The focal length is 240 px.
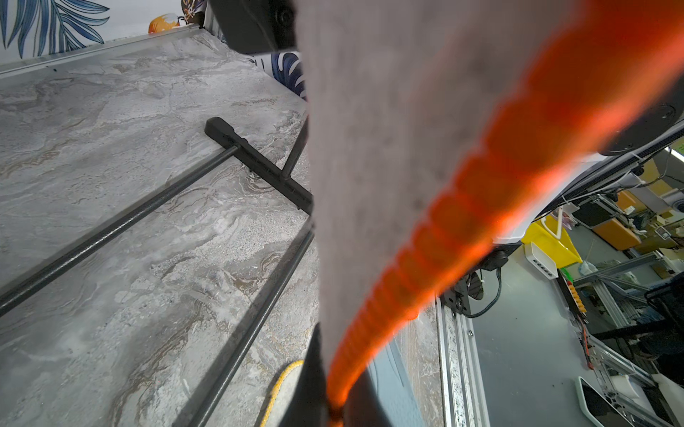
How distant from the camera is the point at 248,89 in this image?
0.54 m

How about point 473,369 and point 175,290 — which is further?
point 473,369

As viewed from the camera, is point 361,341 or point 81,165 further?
point 81,165

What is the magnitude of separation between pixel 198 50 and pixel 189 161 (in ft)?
1.01

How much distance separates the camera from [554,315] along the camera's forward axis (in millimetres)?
660

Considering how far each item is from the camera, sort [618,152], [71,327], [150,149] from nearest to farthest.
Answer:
[71,327] → [618,152] → [150,149]

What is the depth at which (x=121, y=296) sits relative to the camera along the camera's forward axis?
0.797ft

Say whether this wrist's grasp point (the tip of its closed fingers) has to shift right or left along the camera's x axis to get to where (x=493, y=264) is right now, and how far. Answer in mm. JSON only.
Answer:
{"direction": "right", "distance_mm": 292}

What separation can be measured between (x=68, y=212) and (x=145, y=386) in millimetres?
192

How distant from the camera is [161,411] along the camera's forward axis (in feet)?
0.70

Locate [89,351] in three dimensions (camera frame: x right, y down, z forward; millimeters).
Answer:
(-220, 125, 212)

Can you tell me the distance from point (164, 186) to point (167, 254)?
0.308 ft

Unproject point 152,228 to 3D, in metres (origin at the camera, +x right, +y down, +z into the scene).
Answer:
(-0.224, 0.031, 0.291)

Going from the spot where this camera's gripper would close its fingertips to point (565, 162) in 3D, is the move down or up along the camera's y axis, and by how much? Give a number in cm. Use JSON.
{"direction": "up", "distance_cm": 5.6}

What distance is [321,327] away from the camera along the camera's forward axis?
7.8 cm

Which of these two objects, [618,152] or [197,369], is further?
[618,152]

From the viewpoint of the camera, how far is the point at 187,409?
0.22 metres

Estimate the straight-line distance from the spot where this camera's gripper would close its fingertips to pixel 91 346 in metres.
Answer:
0.26

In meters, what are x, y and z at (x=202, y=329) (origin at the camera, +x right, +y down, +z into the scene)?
(-0.147, 0.131, 0.262)

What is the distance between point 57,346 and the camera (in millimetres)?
205

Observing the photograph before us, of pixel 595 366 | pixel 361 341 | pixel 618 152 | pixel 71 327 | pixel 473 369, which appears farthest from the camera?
pixel 595 366

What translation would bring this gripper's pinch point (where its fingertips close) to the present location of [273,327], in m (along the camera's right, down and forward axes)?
(-0.080, 0.096, 0.202)

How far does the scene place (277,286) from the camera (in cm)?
31.0

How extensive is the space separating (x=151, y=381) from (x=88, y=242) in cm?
14.1

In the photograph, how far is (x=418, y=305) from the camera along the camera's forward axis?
0.190 feet

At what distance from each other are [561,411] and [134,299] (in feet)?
2.42

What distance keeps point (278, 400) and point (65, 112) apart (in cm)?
43.1
